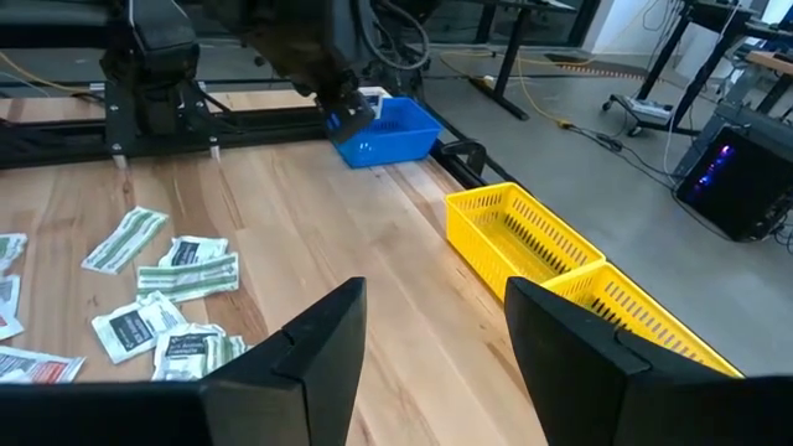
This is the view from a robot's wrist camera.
Q1. Give me the depth of the long green-striped strip at (x=141, y=218). No need to be exact.
A1. 423 mm

Q2. How far left/right must the TCP travel to sit in line with the long green-striped strip at (x=141, y=218)? No need to be exact.
A2. 290 mm to the left

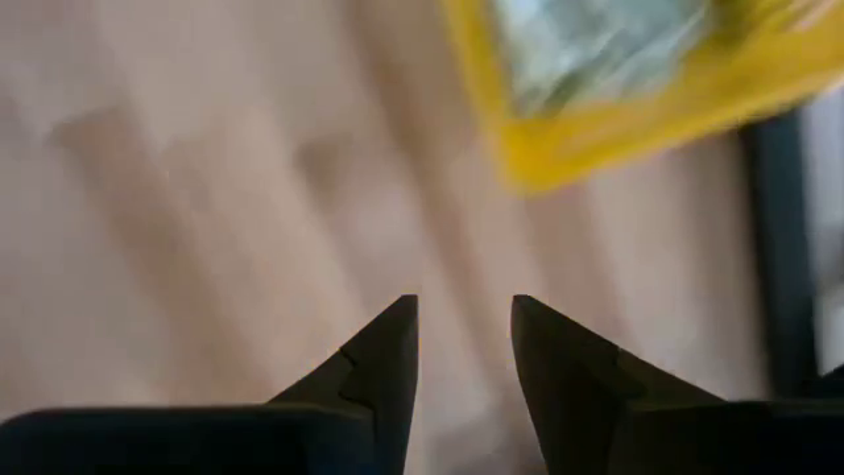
Q3. Give me the depth of the yellow slotted plastic bin at (x=743, y=79). No need to be exact.
A3. 135 mm

Q4. How far left/right must the TCP travel to sit in line with the yellow slotted plastic bin at (x=743, y=79)? No need to be exact.
A4. 89 mm to the right

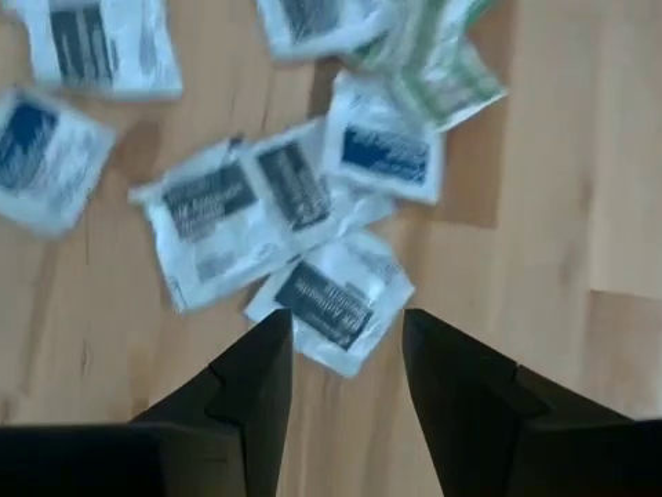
Q5. Give me the depth of the dark blue label at (x=384, y=152). No need to be exact.
A5. 186 mm

Q6. How far left/right must the TCP travel to sit in line with the white antiseptic towelette packet at (x=29, y=174)? No need to be exact.
A6. 122 mm to the left

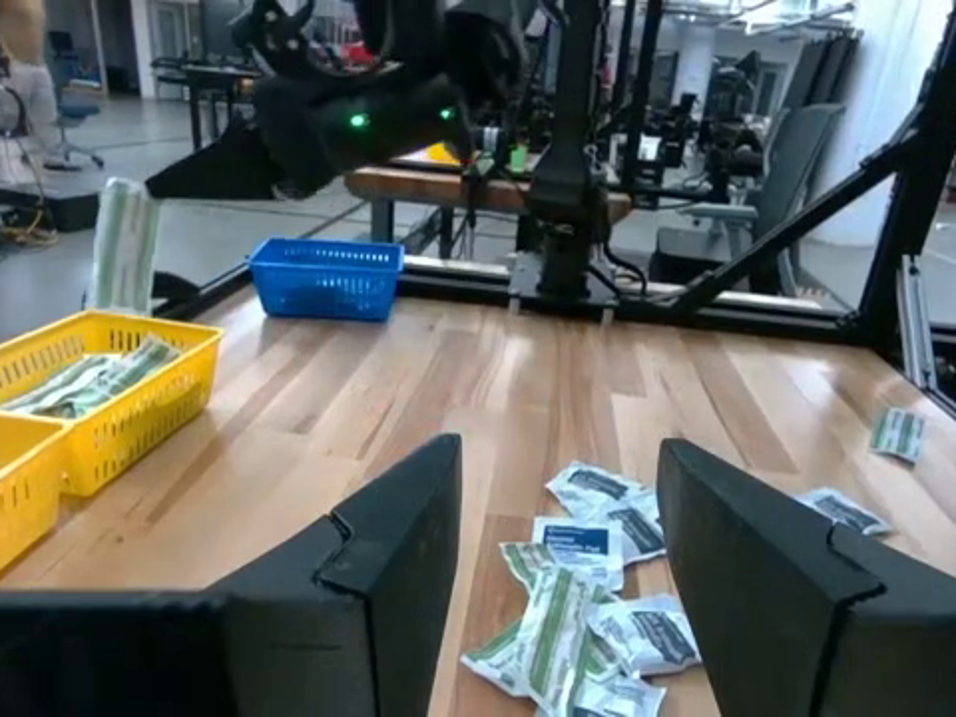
Q7. Give me the depth of the long green-striped strip at (x=550, y=634). No need to be exact.
A7. 304 mm

Q8. How far left/right must the TCP travel to sit in line with the long bandage packet at (x=642, y=626)? No need to be exact.
A8. 53 mm to the right

